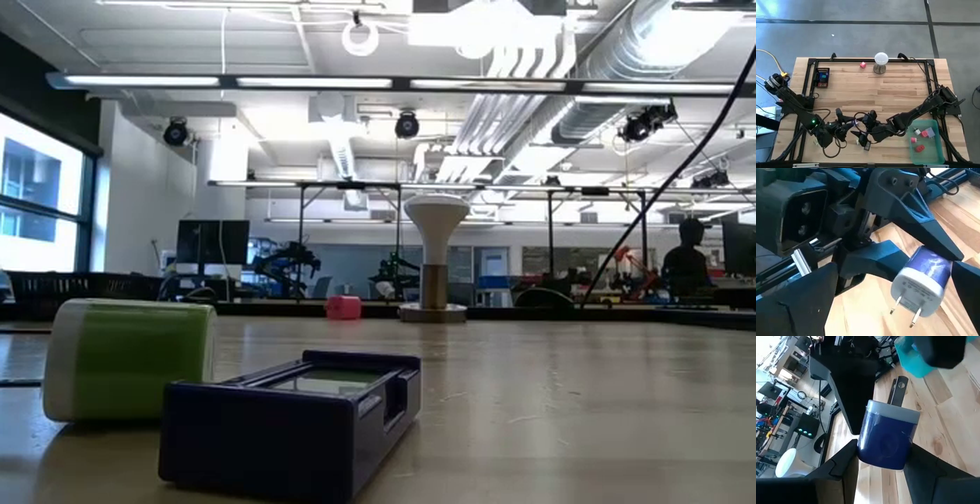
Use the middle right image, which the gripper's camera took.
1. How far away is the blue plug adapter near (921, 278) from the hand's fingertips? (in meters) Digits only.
0.015
